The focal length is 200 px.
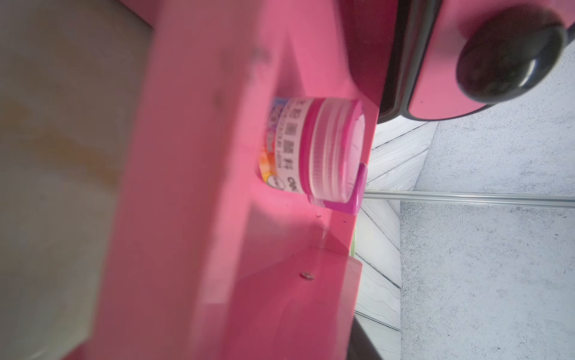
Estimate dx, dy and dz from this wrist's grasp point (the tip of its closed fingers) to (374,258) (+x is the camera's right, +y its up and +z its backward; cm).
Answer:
(31.3, -19.9, -67.7)

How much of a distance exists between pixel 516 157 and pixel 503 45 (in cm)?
70.0

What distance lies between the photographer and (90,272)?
8.0 centimetres

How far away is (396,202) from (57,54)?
895 mm

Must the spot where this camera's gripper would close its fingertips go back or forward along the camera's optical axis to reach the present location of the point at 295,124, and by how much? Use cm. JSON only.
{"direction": "back", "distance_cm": 2.2}

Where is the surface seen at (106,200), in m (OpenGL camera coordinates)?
(-0.078, -0.005, -0.084)

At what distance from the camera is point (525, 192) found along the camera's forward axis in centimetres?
66.7

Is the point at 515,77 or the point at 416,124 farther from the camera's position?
the point at 416,124

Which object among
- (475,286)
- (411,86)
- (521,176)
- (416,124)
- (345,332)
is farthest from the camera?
(475,286)

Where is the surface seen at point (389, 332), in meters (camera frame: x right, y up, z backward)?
(0.332, -0.463, -0.691)

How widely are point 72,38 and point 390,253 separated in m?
0.871

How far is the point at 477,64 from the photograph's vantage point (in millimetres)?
84

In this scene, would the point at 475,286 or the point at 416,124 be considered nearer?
the point at 416,124

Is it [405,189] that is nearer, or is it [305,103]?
[305,103]

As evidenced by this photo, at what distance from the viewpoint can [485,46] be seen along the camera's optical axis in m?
0.080

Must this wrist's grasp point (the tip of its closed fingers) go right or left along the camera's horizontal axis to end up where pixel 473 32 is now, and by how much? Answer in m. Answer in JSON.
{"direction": "right", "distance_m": 0.076}

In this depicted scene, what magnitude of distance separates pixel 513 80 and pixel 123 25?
161mm

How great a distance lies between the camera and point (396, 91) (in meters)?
0.139

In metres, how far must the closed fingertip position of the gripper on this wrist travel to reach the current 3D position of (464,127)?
0.607

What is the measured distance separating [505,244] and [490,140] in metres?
0.395

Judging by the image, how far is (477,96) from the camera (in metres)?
0.090

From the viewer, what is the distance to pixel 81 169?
7.6cm

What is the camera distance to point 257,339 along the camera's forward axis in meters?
0.061

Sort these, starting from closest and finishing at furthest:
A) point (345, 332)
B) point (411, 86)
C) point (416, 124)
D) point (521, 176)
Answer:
point (345, 332)
point (411, 86)
point (416, 124)
point (521, 176)

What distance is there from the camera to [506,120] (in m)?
0.455

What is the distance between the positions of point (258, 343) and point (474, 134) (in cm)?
66.3

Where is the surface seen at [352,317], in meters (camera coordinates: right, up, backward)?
(0.023, -0.048, -0.079)
